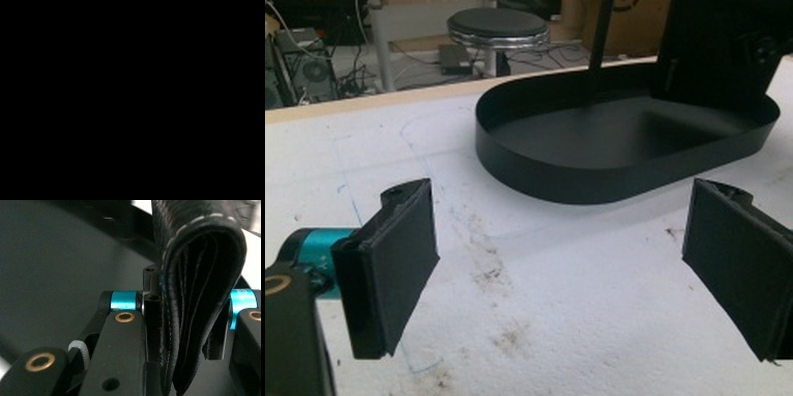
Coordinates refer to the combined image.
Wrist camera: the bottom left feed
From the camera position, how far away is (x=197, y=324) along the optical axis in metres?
0.07

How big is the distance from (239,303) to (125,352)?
50 millimetres

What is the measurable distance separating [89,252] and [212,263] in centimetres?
16.0

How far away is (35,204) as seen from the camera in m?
0.24

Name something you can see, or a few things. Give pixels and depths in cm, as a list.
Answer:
- black leather wallet [200, 275]: 6.4 cm

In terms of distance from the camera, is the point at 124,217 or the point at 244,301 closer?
the point at 244,301

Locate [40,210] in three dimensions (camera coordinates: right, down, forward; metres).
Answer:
(-0.088, -0.086, 0.235)

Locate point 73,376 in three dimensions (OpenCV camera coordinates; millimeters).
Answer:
(-16, 22, 66)

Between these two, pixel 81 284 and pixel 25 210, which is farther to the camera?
pixel 25 210

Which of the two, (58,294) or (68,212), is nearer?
(58,294)

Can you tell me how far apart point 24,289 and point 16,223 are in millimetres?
80

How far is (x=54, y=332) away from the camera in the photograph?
16.0cm

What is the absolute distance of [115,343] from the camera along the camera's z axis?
0.212ft

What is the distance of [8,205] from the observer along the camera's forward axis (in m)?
0.23

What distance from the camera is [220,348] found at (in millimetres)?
91

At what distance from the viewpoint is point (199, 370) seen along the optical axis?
14.7 cm

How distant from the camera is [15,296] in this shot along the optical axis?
17.5 cm

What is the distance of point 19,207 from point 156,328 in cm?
21.2
